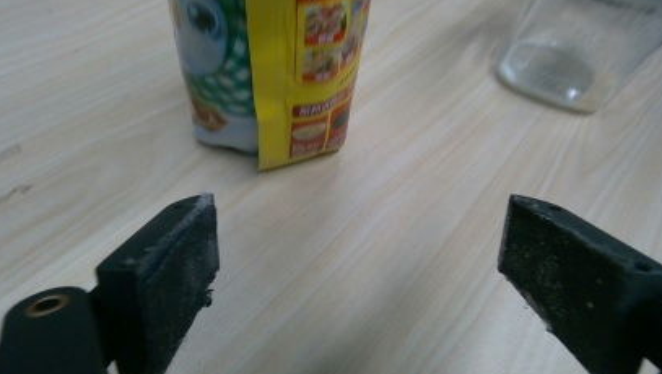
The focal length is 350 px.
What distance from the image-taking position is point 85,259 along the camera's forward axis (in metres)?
0.14

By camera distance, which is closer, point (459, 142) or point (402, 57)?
point (459, 142)

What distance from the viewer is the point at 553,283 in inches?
3.08

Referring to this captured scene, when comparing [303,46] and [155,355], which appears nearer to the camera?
[155,355]

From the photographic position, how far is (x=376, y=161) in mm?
187

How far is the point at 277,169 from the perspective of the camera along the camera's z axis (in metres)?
0.18

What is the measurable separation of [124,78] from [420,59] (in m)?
0.19

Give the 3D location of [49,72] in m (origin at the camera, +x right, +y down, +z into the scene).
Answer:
(-0.165, -0.067, 0.205)

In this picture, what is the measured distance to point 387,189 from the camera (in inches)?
6.98

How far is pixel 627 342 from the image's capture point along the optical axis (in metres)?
0.07

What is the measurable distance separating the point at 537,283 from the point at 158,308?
8.3cm

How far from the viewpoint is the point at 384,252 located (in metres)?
0.16

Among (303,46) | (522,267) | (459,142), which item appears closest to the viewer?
(522,267)

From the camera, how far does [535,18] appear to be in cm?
20.1

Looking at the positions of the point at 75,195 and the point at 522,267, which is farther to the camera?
the point at 75,195

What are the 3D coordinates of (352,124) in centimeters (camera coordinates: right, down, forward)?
(1.2, -3.6, 20.1)

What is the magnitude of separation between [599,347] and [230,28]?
12.3 cm

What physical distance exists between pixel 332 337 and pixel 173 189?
0.10 meters

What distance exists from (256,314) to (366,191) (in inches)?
3.05

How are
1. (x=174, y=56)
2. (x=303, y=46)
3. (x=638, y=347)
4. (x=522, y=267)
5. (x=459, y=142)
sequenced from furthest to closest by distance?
(x=174, y=56) → (x=459, y=142) → (x=303, y=46) → (x=522, y=267) → (x=638, y=347)

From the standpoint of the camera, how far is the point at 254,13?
0.340 feet

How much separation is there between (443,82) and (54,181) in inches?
8.77

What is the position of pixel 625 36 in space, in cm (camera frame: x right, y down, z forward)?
(15.1, -7.7, 18.1)
